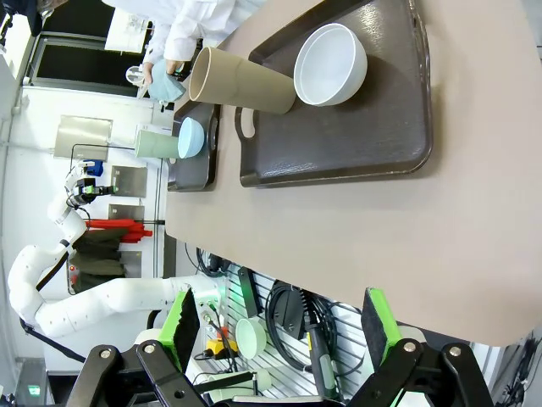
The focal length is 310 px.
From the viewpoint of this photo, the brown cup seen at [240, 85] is 16.7 in away.
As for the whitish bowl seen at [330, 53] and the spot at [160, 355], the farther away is the whitish bowl seen at [330, 53].
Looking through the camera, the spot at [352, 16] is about 15.0 in away.
